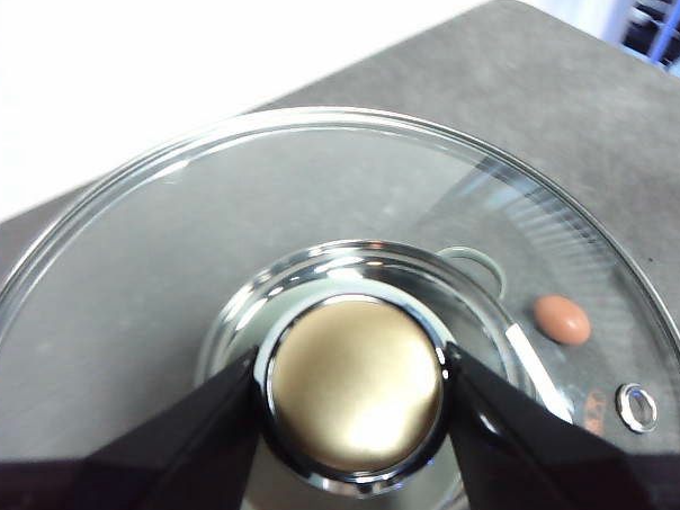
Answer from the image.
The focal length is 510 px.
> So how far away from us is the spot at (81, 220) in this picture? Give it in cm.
About 17.2 cm.
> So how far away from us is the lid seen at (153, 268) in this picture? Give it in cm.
About 55.2 cm.
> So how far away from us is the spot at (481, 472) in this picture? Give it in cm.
About 9.8 cm.
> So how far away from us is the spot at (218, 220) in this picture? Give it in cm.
About 59.5 cm.
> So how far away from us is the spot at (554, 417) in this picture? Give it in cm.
About 9.0 cm.
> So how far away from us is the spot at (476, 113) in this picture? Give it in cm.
About 76.6 cm.
